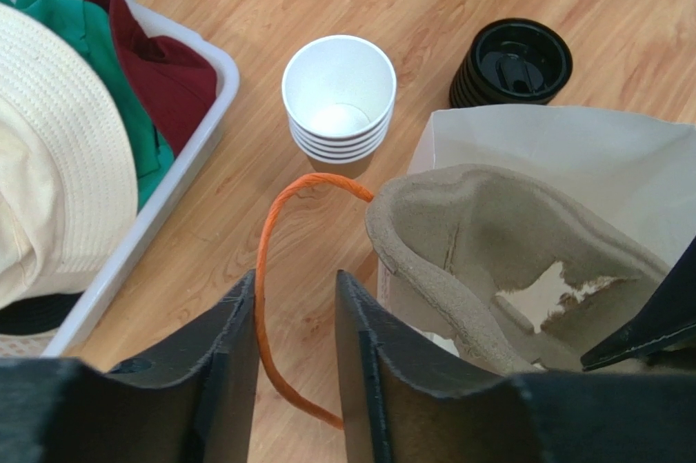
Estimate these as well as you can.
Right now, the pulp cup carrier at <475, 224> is 8 cm from the gripper tips.
